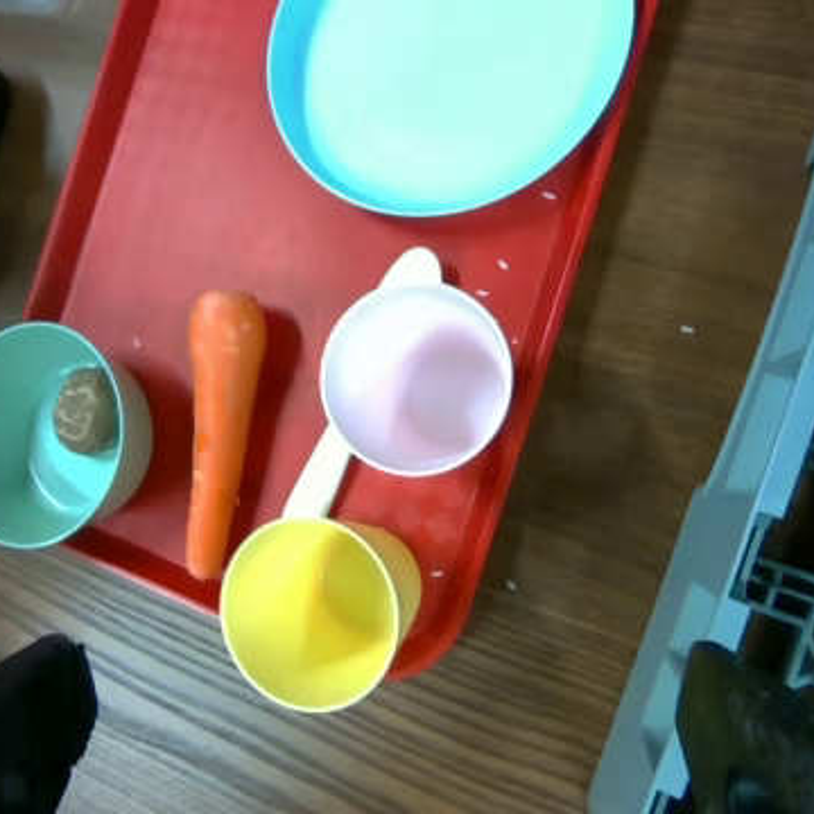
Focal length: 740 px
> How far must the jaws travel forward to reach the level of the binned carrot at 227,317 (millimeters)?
275 millimeters
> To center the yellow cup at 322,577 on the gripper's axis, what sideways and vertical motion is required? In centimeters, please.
left: 2.8 centimeters and down: 15.2 centimeters
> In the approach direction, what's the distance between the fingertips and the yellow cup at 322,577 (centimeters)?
21.7 centimeters
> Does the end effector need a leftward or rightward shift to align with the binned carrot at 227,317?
left
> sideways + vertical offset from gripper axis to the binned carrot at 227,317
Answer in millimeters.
left: 76 millimeters and down: 40 millimeters
